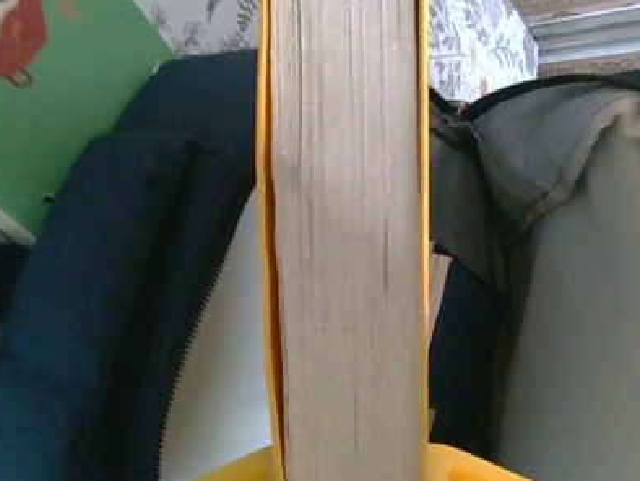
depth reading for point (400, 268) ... 7 cm.
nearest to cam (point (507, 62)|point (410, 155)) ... Point (410, 155).
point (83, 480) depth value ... 16 cm.
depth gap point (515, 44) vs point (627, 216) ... 44 cm.
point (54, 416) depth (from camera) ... 16 cm.
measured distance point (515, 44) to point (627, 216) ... 49 cm.
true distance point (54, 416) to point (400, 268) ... 12 cm.
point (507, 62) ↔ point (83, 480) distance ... 62 cm.
